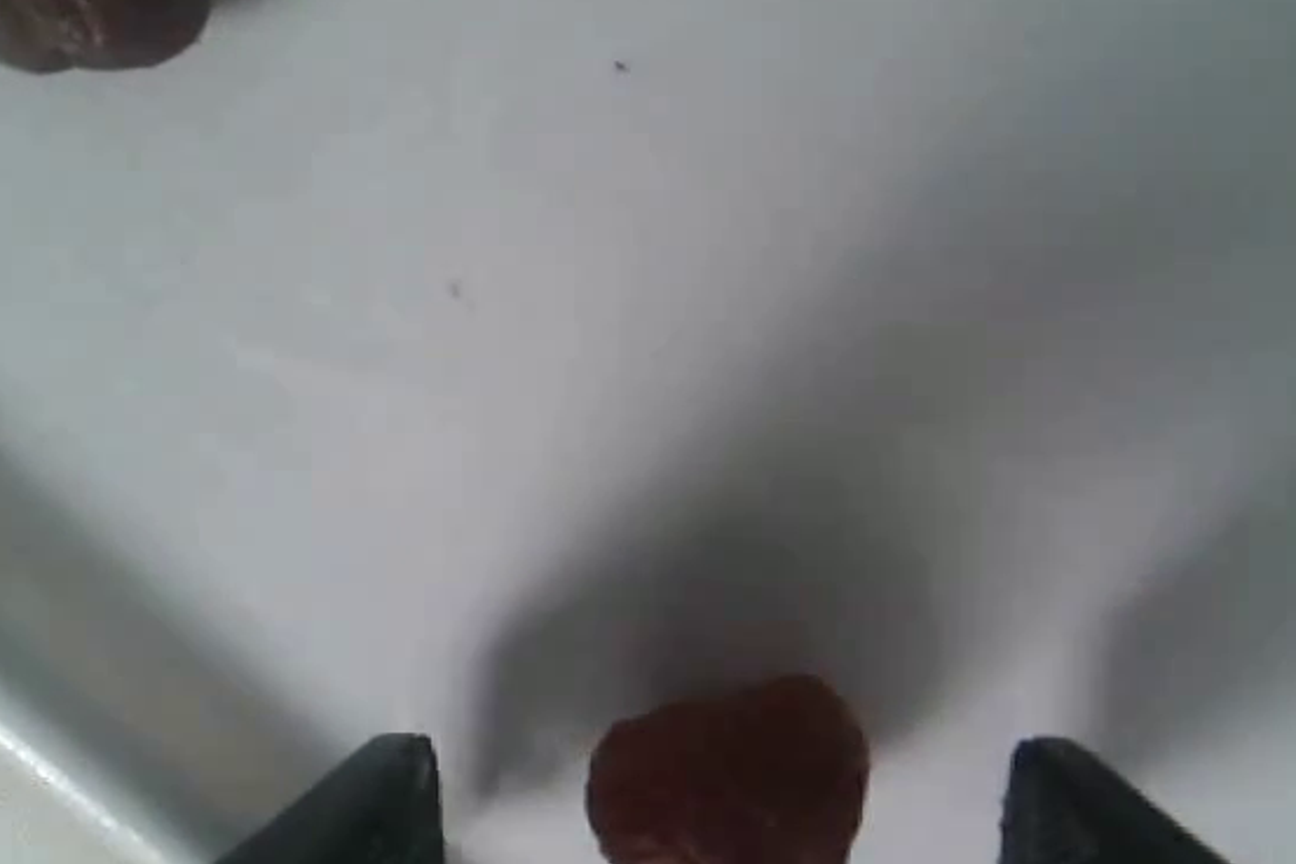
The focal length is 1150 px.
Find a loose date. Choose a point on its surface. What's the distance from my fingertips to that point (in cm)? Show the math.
Where the fingertips would meet: pixel (736, 824), depth ≈ 12.0 cm
Loose date: pixel (730, 792), depth ≈ 11.0 cm
Forward = object depth − fingertip depth = 11.0 − 12.0 = -1.0 cm
Right of the fingertips ≈ -0.1 cm
Down from the fingertips ≈ -0.6 cm
Total distance = √(forward² + right² + down²) = √((-1.0)² + (-0.1)² + (-0.6)²) = 1.2 cm
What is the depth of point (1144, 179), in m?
0.122
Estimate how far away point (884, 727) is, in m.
0.134
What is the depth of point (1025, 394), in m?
0.127
